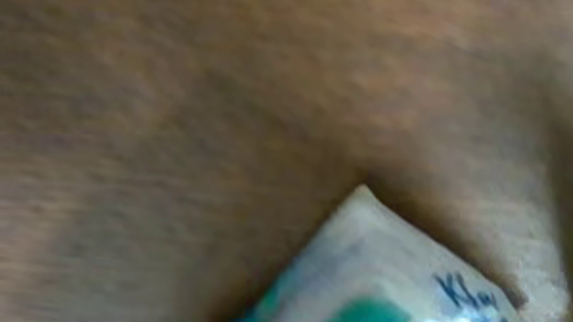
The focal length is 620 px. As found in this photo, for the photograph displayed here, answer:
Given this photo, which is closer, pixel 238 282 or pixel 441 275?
pixel 441 275

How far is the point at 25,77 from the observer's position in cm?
11.0

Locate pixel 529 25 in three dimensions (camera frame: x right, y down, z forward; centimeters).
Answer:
(3.9, -2.2, 9.9)

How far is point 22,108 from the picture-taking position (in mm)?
113

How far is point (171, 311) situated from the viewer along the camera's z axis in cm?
12.8

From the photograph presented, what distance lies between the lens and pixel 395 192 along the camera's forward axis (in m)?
0.113

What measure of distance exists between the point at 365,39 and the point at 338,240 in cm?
3.3

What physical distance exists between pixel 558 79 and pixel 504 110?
1.0 centimetres

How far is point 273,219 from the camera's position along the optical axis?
0.117 m

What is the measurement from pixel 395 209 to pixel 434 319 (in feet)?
0.099

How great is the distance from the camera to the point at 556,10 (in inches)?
3.85

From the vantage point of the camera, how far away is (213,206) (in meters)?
0.117

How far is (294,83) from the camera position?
0.350 feet

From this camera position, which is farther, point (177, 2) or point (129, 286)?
point (129, 286)

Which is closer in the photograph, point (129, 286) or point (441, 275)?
point (441, 275)

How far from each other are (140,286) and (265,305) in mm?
33

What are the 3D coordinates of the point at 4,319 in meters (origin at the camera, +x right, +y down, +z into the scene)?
(-0.057, 0.033, 0.132)

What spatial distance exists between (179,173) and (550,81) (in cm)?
6.7

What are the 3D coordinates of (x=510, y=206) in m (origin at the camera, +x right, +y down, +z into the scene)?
(0.042, 0.008, 0.112)

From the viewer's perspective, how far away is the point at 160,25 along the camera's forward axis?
0.344 ft
